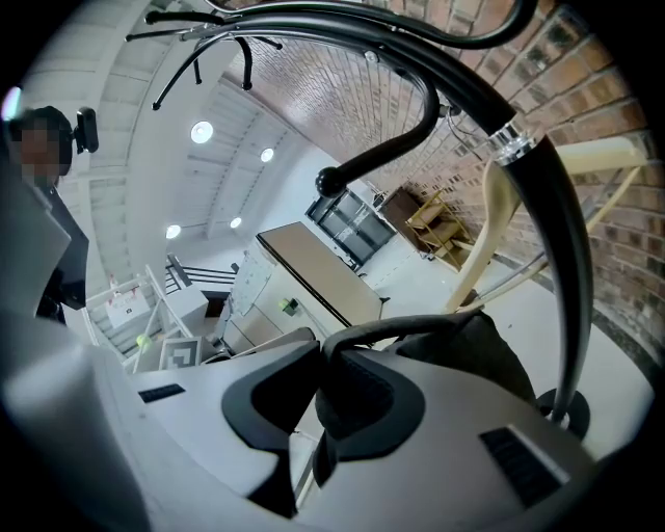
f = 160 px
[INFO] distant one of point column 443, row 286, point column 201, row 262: point column 201, row 262
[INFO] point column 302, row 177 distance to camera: 4.6 meters
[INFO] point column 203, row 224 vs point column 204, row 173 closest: point column 204, row 173
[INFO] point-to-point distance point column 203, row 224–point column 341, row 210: 4.6 meters
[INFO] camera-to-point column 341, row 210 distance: 4.7 meters
